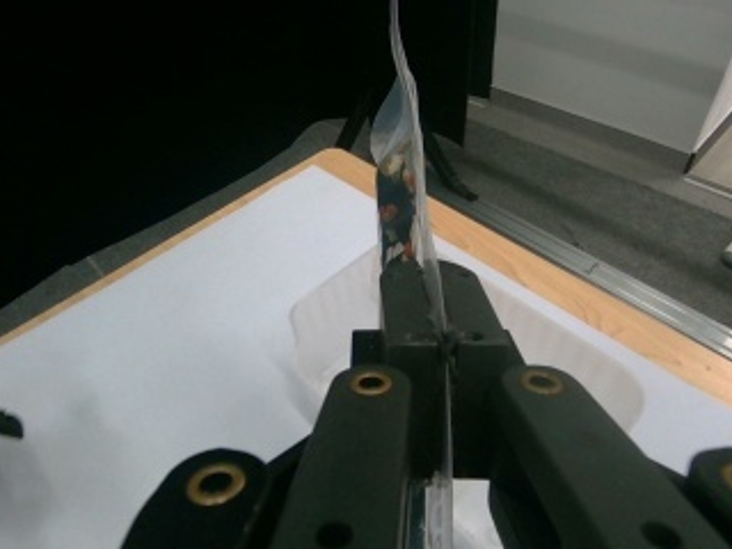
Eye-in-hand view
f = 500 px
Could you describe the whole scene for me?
A black gripper pinches a thin plastic packet, seen nearly edge-on, over a translucent container. The container sits on a white table with a wood-coloured edge. Behind the table are a grey floor, a pale wall and a large black area on the left.
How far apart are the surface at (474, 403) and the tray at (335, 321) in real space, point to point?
35.8 centimeters
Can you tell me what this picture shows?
A black robotic gripper is holding a thin, clear plastic packet with a colourful patterned part above a translucent container on a white tabletop.
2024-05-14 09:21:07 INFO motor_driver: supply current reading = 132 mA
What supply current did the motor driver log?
The motor driver logged a supply current of 132 mA.
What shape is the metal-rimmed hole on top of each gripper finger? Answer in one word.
Round
